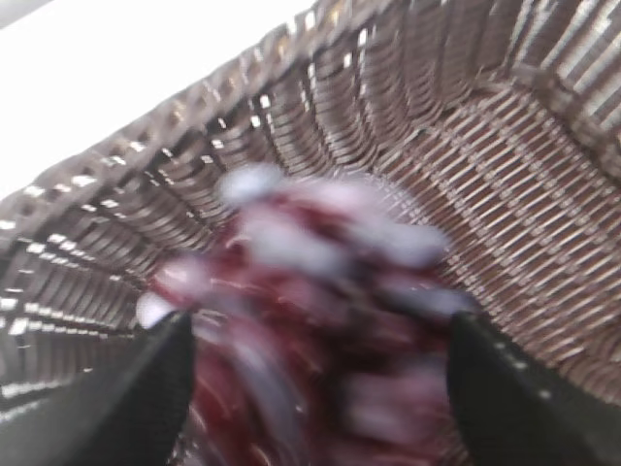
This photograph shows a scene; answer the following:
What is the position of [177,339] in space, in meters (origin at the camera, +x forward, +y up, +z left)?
(0.106, -0.026, 0.030)

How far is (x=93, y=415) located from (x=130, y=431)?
0.013 meters

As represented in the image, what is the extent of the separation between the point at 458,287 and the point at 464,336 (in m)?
0.153

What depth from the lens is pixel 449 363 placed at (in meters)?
0.120

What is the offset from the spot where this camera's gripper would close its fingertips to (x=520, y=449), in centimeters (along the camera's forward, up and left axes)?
(-3.6, -0.7, -3.4)

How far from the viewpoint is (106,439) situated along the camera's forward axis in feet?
0.245

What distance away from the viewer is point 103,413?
0.075 meters

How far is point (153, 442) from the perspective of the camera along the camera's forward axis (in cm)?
9.6

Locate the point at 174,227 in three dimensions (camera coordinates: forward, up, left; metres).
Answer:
(0.242, -0.004, 0.071)

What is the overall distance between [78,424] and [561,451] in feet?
0.233

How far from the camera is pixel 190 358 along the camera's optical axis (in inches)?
4.57

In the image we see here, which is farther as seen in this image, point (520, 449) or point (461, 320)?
point (461, 320)

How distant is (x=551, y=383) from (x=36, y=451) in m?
0.081

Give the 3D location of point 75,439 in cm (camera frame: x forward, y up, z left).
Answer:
(6.7, -3.1, 3.3)

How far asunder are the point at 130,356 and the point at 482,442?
7.4 cm

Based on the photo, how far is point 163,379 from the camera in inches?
3.90

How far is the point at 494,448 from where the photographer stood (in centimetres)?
9.5

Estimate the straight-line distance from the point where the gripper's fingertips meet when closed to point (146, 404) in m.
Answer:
0.045

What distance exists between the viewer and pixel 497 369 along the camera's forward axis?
9.3 cm

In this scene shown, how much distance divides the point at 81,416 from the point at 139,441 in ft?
0.062

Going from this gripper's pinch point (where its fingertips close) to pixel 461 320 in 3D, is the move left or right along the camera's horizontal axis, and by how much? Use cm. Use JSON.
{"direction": "right", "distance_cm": 3.2}

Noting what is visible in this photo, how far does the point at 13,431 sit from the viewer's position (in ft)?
0.226
